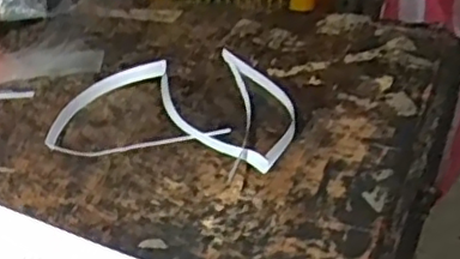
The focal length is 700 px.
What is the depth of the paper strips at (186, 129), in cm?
83.5
